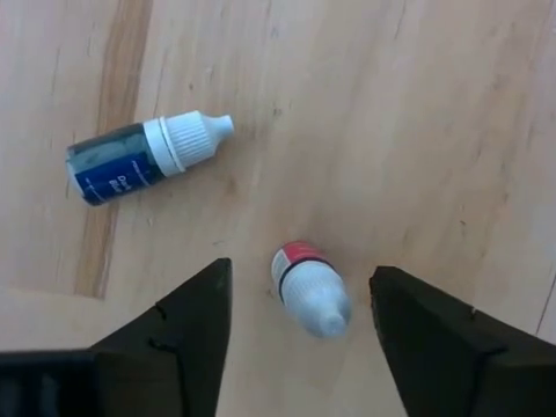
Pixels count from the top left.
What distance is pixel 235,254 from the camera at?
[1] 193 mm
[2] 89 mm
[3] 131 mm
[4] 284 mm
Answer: 3
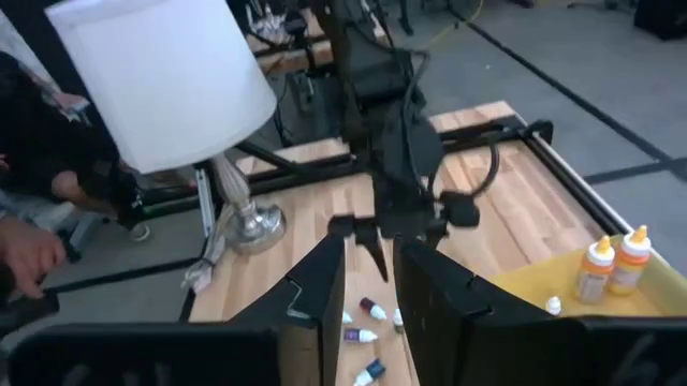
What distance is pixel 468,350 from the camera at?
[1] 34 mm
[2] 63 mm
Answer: 2
